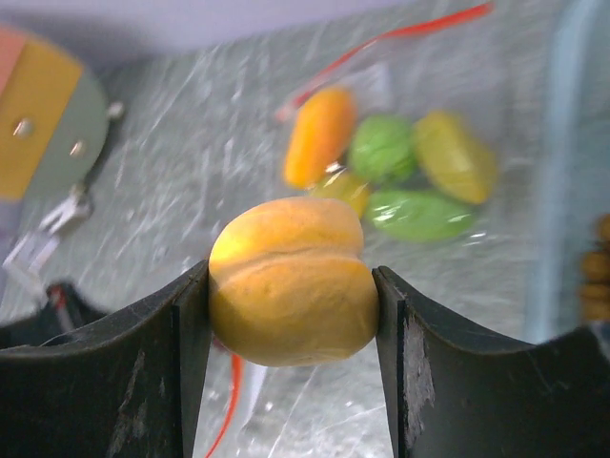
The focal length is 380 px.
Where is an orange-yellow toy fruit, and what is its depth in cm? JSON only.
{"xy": [290, 281], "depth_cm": 11.6}
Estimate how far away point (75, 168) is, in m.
0.60
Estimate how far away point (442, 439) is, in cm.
7.6
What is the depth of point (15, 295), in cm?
69.5
